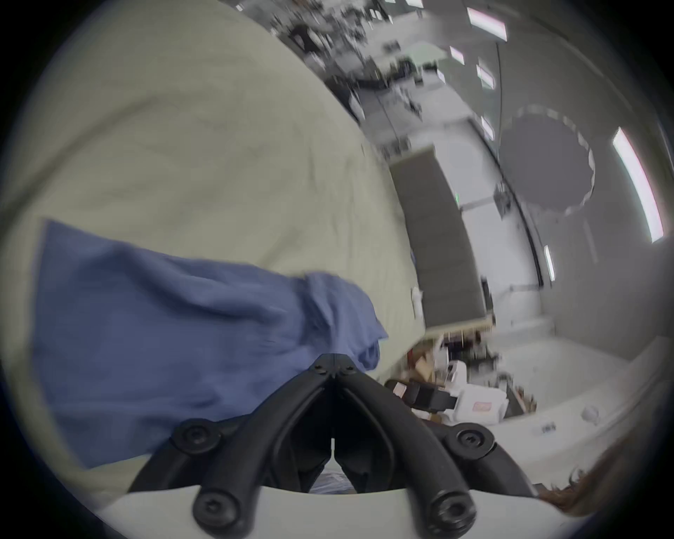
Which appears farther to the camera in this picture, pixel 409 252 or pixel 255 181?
pixel 409 252

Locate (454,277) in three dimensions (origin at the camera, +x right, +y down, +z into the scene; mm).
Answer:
(650, 39, 980)

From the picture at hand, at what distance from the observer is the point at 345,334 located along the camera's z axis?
259 millimetres

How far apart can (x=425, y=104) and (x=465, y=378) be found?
356.9 centimetres

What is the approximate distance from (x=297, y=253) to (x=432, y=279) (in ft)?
3.205

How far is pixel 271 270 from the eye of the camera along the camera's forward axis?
226mm

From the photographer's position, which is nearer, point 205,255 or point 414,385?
point 205,255

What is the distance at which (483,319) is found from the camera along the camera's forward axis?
858mm

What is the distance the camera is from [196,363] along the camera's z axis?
0.414 ft

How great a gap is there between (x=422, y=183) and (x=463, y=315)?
2.759 ft

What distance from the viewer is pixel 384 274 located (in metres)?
0.602

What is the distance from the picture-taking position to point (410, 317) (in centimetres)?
77.8

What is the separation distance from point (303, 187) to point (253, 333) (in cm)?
25.1

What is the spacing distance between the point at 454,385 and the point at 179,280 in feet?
1.321

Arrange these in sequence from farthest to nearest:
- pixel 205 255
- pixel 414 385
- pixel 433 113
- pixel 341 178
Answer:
pixel 433 113
pixel 341 178
pixel 414 385
pixel 205 255

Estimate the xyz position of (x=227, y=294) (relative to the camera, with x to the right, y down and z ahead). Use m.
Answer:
(-0.099, 0.022, 0.162)

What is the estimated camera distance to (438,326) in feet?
3.237

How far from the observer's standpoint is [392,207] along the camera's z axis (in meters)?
0.965

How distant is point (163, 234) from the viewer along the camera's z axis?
0.126 meters

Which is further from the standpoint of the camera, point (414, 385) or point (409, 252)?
point (409, 252)

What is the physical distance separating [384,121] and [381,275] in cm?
319.3

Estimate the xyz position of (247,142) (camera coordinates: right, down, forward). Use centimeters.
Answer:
(-12.7, -18.3, 22.7)

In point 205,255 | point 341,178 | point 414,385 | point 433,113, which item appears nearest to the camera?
point 205,255
